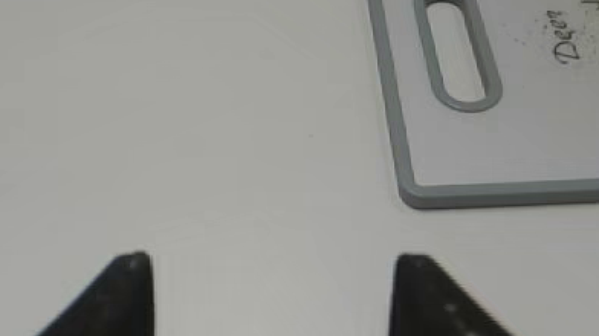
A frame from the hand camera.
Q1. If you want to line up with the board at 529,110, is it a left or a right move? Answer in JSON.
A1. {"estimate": "right"}

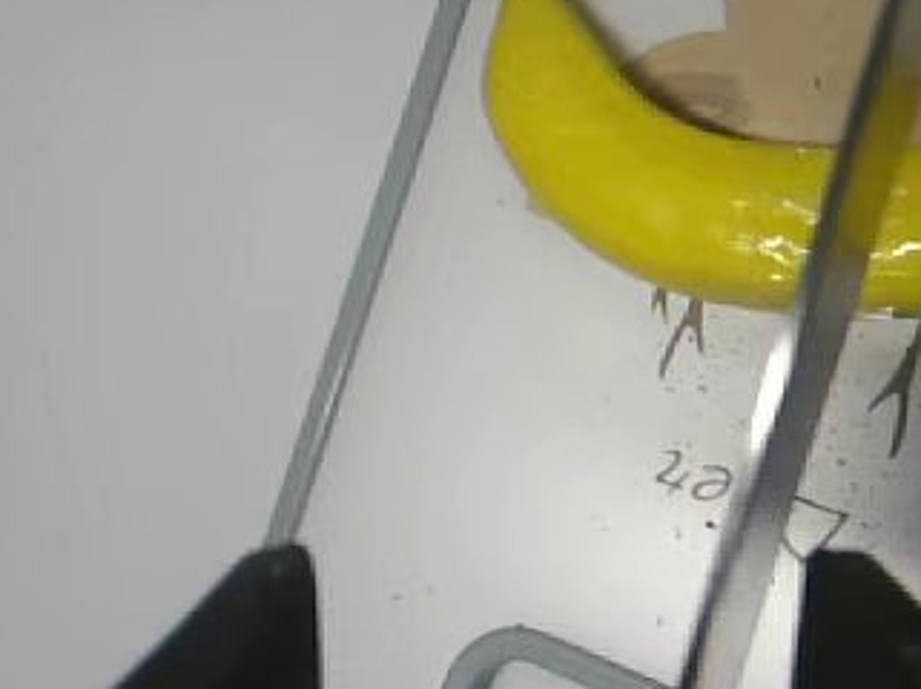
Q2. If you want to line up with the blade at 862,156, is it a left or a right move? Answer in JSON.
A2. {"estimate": "right"}

